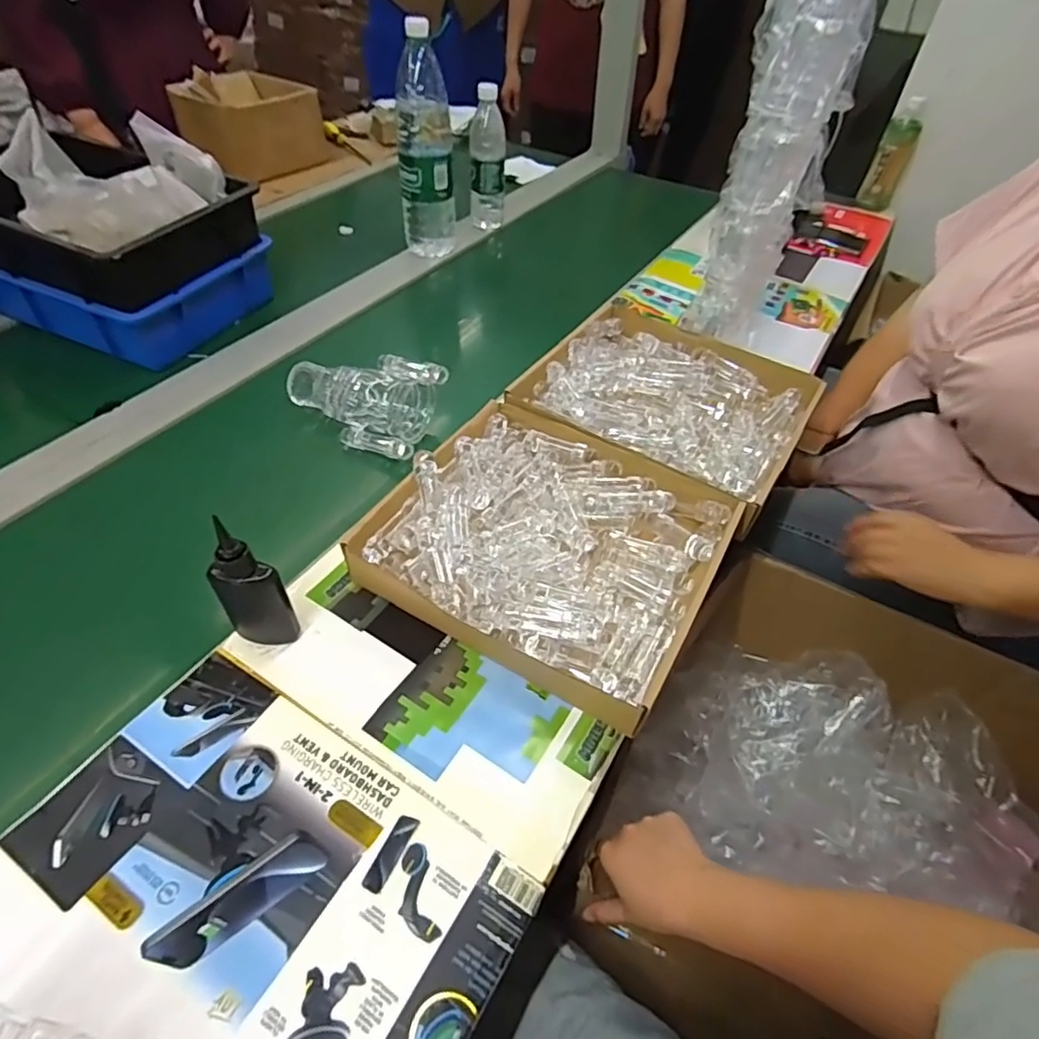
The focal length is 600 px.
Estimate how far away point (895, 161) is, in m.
1.26
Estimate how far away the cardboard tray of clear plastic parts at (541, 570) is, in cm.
59.4
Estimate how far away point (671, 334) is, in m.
0.74
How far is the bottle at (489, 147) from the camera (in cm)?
110.8
